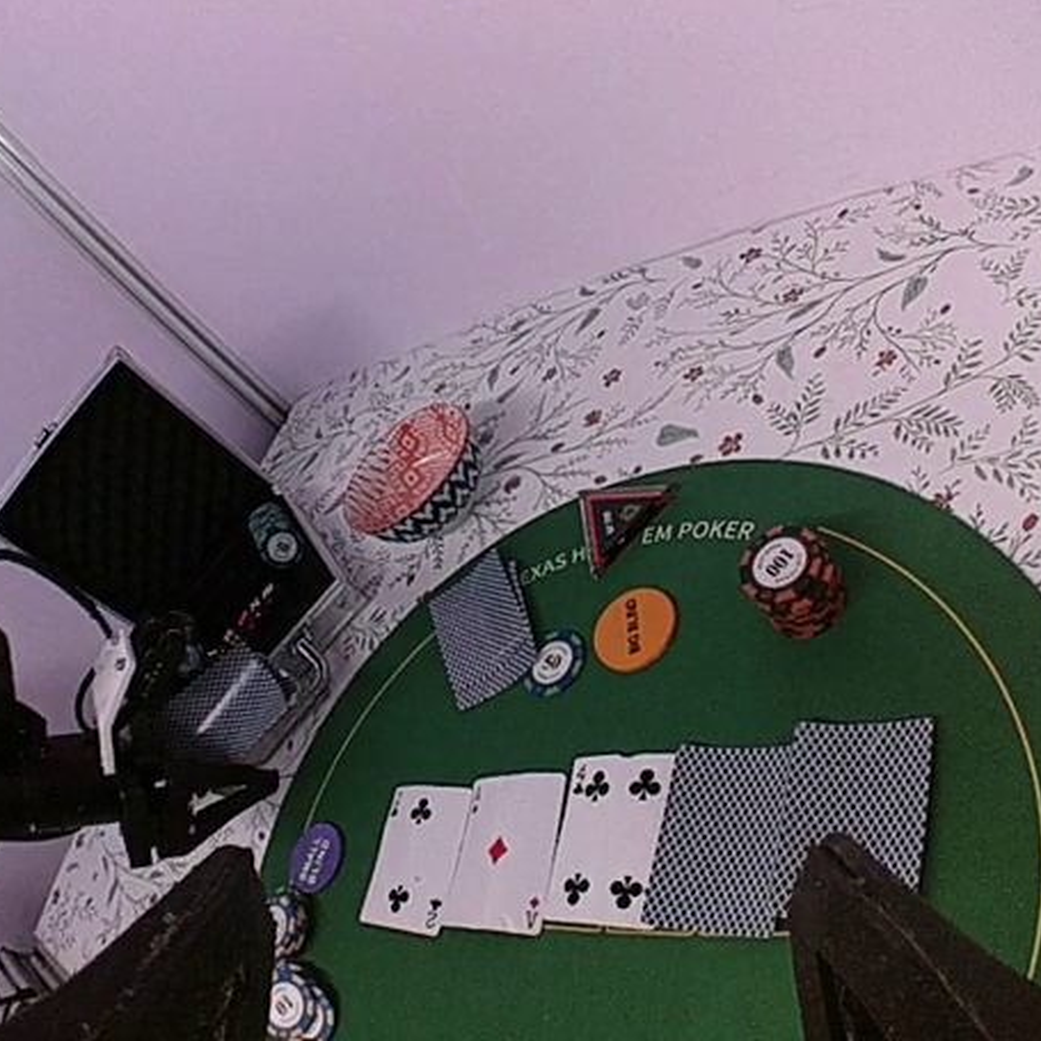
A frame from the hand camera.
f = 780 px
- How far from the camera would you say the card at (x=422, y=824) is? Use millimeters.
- 402 mm
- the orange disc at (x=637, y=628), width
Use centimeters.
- 4.8 cm
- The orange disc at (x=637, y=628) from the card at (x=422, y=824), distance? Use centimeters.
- 16.1 cm
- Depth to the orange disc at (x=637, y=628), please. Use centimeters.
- 40.4 cm
